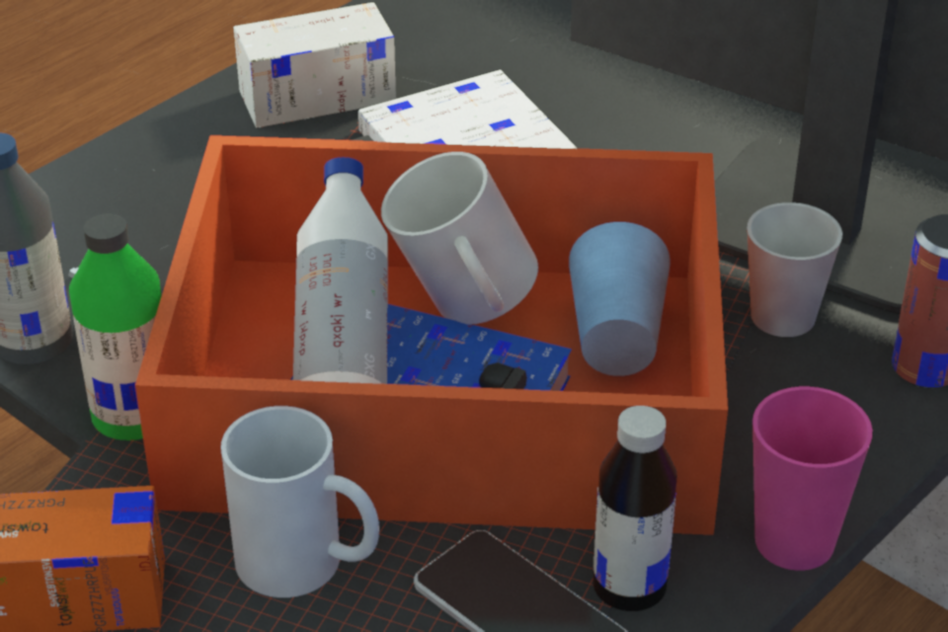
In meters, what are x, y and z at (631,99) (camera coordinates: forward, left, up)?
(1.775, -0.148, 0.203)

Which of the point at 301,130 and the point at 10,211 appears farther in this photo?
the point at 301,130

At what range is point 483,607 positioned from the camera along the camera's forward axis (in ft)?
4.194

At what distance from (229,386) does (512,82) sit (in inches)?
22.70

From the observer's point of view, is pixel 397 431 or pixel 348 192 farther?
pixel 348 192

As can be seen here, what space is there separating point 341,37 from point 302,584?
24.22 inches

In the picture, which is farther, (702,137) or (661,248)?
(702,137)

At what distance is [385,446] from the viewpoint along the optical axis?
1.307 metres

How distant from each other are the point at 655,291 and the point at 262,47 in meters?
0.475

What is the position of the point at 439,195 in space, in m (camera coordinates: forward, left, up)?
(1.485, 0.027, 0.095)

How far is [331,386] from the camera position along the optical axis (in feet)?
4.210

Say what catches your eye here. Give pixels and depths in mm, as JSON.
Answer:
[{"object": "bottle", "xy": [635, 513], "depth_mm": 1227}, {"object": "cup", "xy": [619, 295], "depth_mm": 1431}]

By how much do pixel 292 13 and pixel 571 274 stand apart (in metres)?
1.873

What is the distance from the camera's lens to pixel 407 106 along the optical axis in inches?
67.90

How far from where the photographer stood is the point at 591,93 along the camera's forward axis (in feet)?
5.849

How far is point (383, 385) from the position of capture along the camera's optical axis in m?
1.284

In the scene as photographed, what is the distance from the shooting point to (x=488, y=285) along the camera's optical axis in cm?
139.6

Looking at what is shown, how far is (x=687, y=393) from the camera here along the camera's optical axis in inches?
57.17
